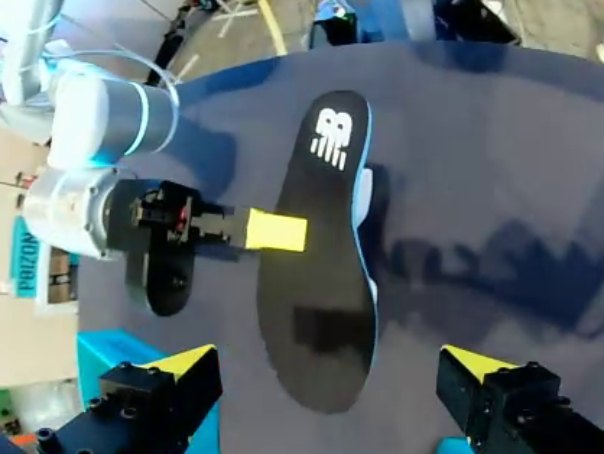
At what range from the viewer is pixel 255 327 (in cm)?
49.4

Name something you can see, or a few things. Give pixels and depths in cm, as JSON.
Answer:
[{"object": "insole", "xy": [324, 259], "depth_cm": 20.7}]

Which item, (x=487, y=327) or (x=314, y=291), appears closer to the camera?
(x=314, y=291)

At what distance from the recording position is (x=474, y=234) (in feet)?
1.206

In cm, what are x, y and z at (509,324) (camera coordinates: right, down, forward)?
(27.8, 13.2, 32.8)

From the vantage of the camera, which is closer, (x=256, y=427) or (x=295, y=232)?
(x=295, y=232)

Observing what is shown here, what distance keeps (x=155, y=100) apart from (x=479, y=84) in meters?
0.474

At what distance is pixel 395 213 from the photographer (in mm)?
420

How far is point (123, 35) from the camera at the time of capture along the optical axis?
5.567ft

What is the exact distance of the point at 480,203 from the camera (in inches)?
14.53

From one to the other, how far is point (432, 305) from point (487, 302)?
7.8cm

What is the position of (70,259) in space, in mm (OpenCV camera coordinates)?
(-1347, 172, 1383)

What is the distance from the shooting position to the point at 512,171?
35.2cm

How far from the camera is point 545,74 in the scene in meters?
0.332

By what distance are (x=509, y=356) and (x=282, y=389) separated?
358 mm

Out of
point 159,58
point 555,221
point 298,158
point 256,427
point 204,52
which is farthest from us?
point 159,58

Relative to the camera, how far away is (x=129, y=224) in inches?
8.91

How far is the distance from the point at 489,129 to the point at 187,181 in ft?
1.873
